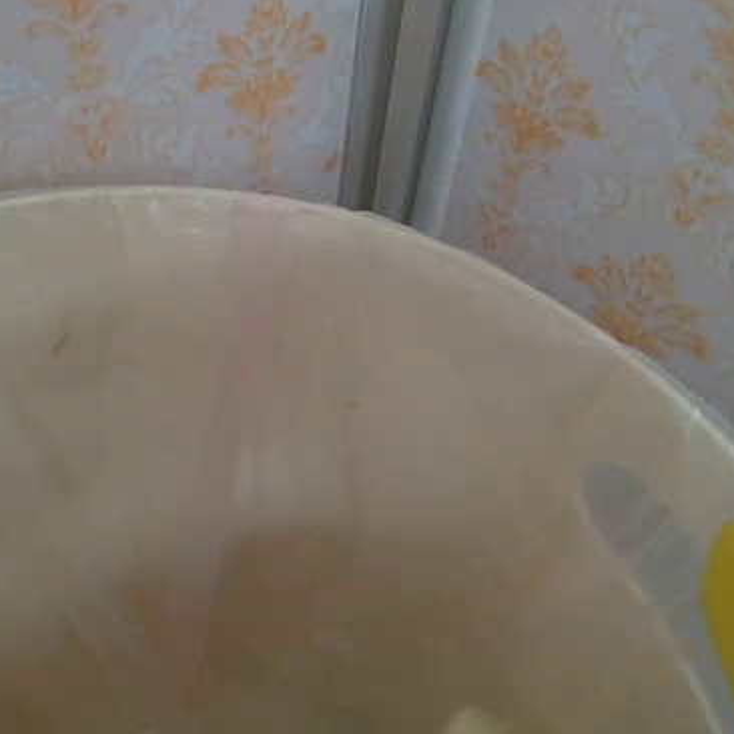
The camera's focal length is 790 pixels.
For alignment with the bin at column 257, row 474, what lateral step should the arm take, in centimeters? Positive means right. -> -2.0
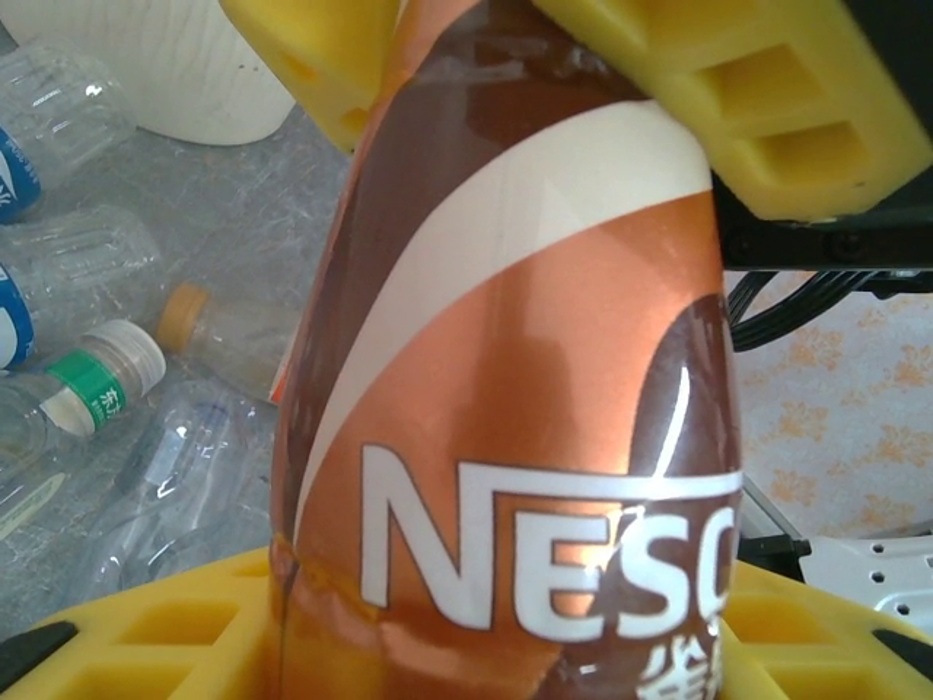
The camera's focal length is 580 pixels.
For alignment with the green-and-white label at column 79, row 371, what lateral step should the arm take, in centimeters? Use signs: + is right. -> -17.7
